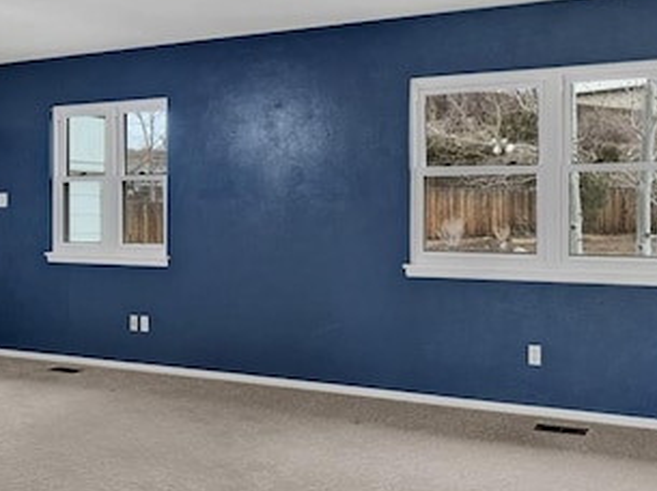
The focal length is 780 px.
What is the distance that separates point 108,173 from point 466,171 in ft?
9.97

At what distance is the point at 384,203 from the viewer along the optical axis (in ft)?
16.9

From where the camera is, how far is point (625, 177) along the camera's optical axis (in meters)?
4.48

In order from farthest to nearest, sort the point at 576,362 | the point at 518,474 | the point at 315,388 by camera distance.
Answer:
1. the point at 315,388
2. the point at 576,362
3. the point at 518,474

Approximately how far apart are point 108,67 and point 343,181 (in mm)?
2308

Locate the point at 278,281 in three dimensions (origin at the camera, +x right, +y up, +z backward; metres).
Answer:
(-0.34, -0.25, -5.60)

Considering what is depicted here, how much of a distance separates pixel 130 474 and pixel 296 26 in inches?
123

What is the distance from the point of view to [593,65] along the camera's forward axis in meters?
4.46

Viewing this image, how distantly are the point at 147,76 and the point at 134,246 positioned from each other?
4.39 feet

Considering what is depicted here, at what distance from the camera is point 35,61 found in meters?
6.63

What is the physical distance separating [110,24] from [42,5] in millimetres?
593

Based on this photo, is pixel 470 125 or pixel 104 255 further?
pixel 104 255

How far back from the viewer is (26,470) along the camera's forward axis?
3.84 m

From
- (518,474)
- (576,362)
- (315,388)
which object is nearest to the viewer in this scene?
(518,474)

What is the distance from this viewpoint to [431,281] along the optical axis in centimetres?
499

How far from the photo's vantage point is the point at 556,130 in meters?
4.60

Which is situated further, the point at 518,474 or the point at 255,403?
the point at 255,403

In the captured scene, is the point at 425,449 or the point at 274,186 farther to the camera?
the point at 274,186

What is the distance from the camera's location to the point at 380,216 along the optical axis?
17.0ft

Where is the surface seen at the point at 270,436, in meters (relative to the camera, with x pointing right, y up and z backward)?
(-0.31, -1.05, -4.36)

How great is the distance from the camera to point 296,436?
435 centimetres

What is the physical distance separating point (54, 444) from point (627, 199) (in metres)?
3.46

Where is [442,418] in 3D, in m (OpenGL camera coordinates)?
(0.69, -1.03, -4.65)
